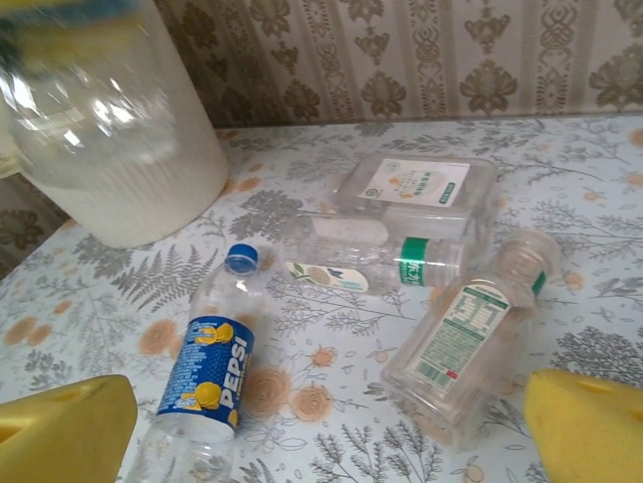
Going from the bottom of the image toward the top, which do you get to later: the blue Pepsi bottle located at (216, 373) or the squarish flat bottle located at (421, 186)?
The squarish flat bottle
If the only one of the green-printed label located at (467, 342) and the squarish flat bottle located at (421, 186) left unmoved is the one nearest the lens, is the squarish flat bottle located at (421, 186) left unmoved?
No
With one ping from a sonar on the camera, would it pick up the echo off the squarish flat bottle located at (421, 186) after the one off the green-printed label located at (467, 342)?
Yes
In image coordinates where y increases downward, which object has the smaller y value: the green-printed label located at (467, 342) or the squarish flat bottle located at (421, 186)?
The squarish flat bottle
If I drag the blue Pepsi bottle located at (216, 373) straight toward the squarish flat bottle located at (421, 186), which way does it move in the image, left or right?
Right
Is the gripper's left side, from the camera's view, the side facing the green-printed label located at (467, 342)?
No
